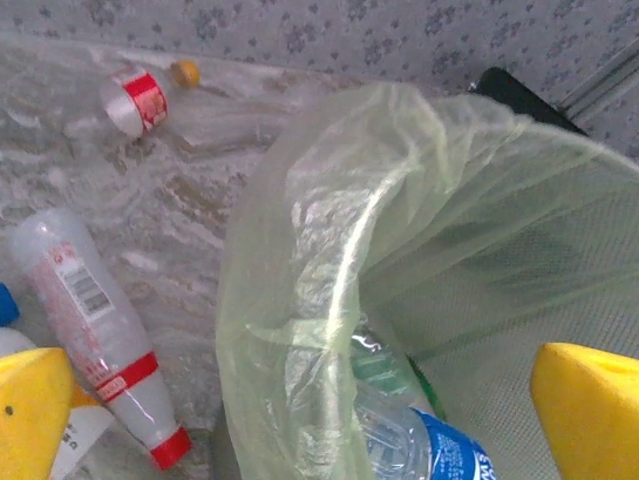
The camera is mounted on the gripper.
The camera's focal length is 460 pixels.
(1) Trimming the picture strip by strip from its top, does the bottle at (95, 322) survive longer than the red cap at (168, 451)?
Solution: no
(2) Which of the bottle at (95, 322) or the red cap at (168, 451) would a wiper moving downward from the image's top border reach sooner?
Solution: the bottle
